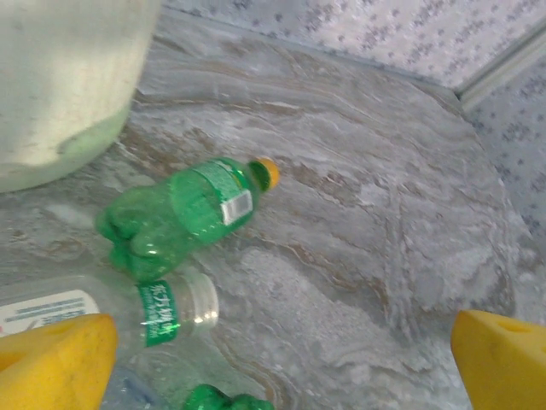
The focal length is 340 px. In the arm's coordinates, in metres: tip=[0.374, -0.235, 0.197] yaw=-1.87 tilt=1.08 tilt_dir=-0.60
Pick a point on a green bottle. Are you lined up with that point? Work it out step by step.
Green bottle: at (154, 224)
Where the gripper would land if lowered straight down: (156, 378)
Offset right in the picture ≈ -0.027 m
Offset up in the picture ≈ 0.082 m
Picture right, in the arm's axes = (cos(yaw), sin(yaw)) = (cos(-1.87), sin(-1.87)) = (-0.295, -0.956)
Picture up, in the arm's axes = (-sin(yaw), cos(yaw)) = (0.956, -0.295)
Move = offset right * picture right + offset up * picture up = -0.027 * (-0.295, -0.956) + 0.082 * (0.956, -0.295) = (0.086, 0.002) m
Goal = tip + move = (0.374, -0.235) + (0.086, 0.002) = (0.460, -0.233) m
Length of the move = sqrt(0.086^2 + 0.002^2) = 0.086 m
Lined up (within 0.02 m)? 0.086 >= 0.02, so no
